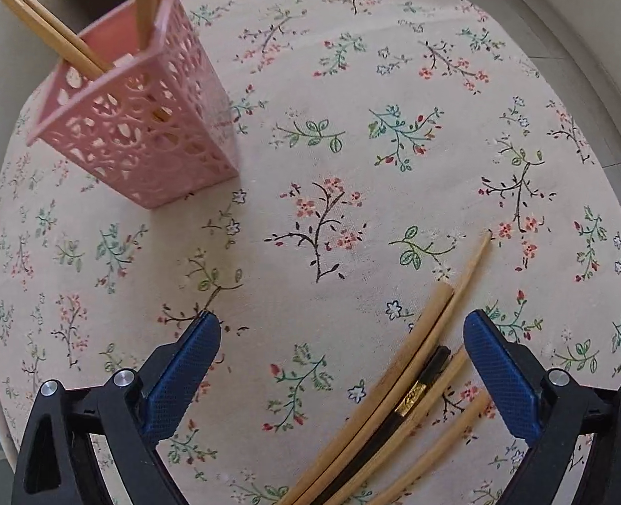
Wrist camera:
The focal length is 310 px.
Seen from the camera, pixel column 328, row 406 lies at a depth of 0.145 m.
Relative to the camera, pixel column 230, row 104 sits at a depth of 0.188 m.
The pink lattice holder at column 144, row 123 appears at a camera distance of 0.108 m.
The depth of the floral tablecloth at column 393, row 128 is 0.168 m.
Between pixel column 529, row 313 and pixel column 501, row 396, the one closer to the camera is pixel column 501, row 396.
